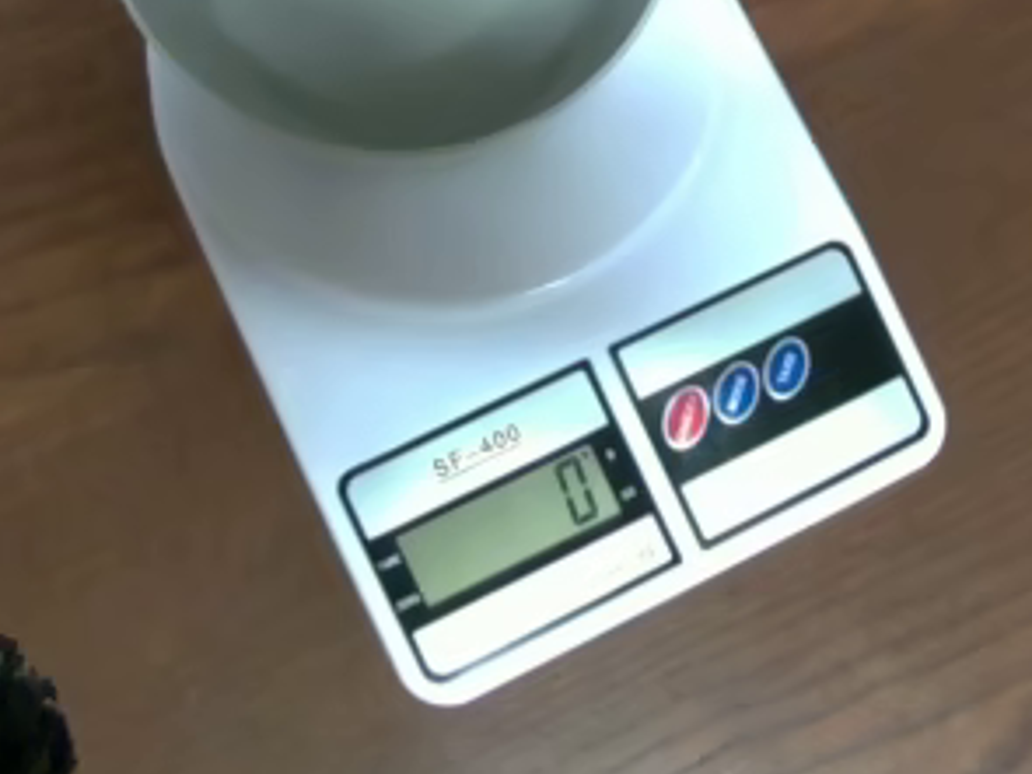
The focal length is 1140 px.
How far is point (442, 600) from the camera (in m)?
0.27
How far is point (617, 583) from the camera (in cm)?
27.9
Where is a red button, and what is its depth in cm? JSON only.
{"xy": [694, 408], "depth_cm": 28.5}
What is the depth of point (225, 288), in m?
0.28
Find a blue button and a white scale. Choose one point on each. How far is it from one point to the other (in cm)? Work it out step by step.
Blue button: at (785, 358), depth ≈ 28.9 cm
White scale: at (575, 330), depth ≈ 28.2 cm
Difference in the image plane ≈ 5.4 cm
Depth difference = 28.9 - 28.2 = 0.7 cm
Total distance = sqrt(difference in the image plane^2 + depth difference^2) = sqrt(5.4^2 + 0.7^2) = 5.4 cm
